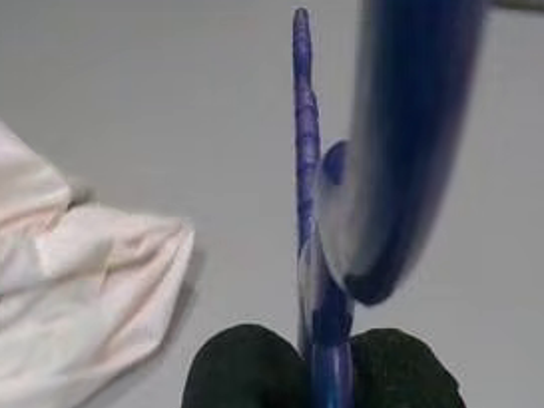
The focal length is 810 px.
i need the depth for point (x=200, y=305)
338 millimeters
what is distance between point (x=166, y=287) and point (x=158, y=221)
48 millimeters
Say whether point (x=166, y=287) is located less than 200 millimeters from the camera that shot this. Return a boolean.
false
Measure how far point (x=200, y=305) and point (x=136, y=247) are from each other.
49 millimeters
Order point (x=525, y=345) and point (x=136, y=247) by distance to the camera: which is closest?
point (x=525, y=345)
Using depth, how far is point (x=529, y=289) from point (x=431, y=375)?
266 millimeters
